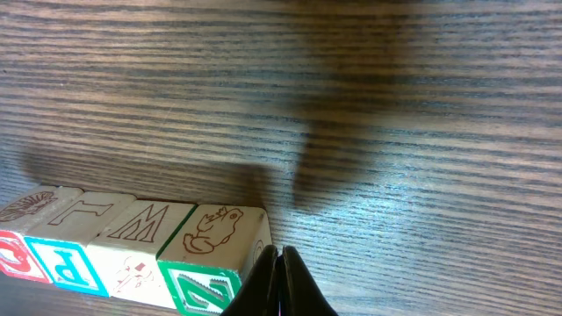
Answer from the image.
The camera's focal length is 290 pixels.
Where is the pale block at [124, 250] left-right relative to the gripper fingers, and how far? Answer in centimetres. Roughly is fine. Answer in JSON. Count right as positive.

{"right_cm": -5}

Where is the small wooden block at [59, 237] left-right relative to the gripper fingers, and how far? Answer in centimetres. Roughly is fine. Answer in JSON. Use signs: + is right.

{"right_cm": -8}

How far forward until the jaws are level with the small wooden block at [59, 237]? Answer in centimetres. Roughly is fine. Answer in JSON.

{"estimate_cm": 1}

